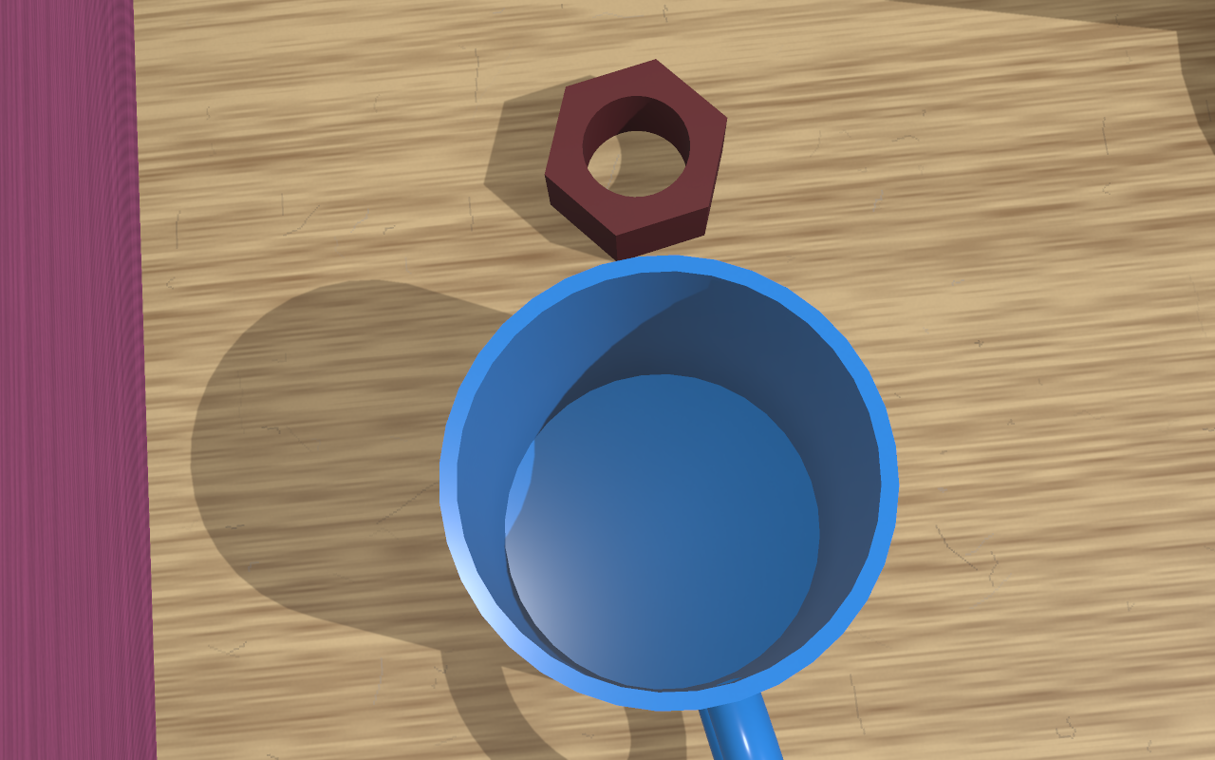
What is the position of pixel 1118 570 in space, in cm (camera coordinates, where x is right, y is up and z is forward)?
(11.6, -4.3, 30.4)

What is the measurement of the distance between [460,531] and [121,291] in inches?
5.17

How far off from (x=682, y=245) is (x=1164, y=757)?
0.522ft

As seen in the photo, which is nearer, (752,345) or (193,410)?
(752,345)

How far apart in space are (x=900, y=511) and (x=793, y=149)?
92 millimetres

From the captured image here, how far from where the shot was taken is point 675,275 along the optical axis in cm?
23.7

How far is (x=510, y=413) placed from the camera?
0.882 feet

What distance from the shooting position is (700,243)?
0.32 metres

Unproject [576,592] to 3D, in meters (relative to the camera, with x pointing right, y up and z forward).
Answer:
(-0.007, -0.048, 0.302)

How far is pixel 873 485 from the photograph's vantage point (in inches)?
9.15

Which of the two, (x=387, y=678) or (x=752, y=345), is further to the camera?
(x=387, y=678)

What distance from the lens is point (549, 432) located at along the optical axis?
31.1 cm

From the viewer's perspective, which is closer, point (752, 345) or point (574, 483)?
point (752, 345)

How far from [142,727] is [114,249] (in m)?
0.11

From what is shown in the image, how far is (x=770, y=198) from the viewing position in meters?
0.33

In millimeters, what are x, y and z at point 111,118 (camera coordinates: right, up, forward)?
(-118, 62, 317)

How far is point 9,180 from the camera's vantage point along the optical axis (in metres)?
0.26

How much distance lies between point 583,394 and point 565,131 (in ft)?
0.20

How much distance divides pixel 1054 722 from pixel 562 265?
6.06 inches

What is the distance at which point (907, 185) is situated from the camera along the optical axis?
12.83 inches

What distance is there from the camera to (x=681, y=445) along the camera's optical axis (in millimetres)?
309
